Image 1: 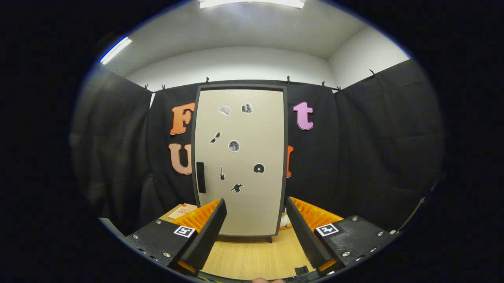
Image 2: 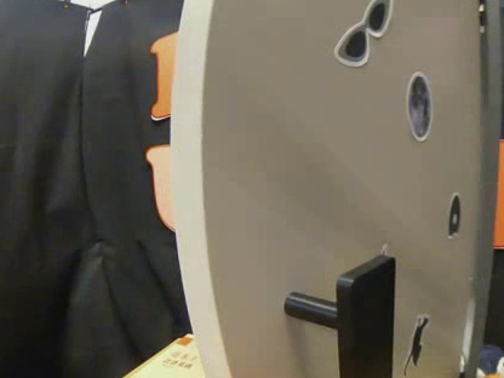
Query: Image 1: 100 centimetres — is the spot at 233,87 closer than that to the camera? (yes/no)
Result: Yes.
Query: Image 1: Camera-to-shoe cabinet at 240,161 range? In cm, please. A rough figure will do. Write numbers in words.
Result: Forty-nine centimetres.
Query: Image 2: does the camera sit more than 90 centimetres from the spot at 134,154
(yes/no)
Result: Yes.
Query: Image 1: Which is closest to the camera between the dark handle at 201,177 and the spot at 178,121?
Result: The dark handle at 201,177.
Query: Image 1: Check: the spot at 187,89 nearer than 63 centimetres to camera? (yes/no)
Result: No.
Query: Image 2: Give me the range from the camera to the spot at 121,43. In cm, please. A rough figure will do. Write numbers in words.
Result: One hundred thirty centimetres.
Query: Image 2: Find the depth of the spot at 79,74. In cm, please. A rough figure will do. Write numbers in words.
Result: One hundred thirty-six centimetres.
